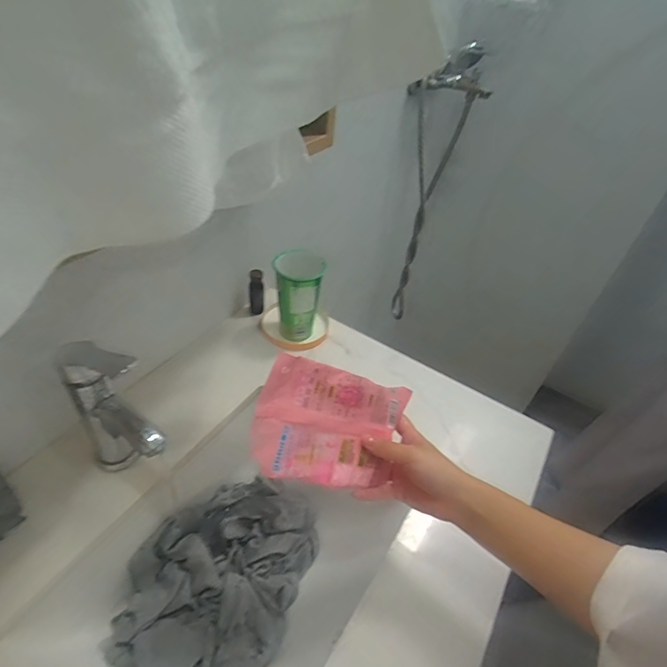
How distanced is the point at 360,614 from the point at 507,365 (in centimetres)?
133.3

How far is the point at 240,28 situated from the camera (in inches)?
13.19

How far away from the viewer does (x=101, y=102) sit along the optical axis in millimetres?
234

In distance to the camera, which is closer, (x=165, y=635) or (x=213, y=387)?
(x=165, y=635)

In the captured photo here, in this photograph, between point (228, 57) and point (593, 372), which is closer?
point (228, 57)

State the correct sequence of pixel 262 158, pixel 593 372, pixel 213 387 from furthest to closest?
pixel 593 372
pixel 213 387
pixel 262 158

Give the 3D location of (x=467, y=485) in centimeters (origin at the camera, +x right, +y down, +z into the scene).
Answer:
(12.8, 14.5, 40.9)

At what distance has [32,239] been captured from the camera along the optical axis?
0.826 feet

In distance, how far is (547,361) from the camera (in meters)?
1.544

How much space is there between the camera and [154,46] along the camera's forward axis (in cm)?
23.4

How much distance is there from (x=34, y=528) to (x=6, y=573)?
1.78 inches

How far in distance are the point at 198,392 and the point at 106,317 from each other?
0.164 m

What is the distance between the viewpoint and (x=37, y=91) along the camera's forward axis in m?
0.216

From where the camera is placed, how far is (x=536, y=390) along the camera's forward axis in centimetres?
169.5

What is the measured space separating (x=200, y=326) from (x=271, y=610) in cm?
41.4

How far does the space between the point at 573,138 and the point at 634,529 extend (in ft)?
3.884

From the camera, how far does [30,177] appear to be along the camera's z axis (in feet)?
0.769

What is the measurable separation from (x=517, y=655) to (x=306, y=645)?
40.75 inches

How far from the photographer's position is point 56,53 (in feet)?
0.696

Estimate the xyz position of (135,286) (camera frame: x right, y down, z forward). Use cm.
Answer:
(-28.1, -6.7, 60.7)

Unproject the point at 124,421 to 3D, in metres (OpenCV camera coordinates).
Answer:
(-0.219, 0.092, 0.449)

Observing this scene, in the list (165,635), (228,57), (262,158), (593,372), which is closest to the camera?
(228,57)

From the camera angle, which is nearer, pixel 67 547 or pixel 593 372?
pixel 67 547
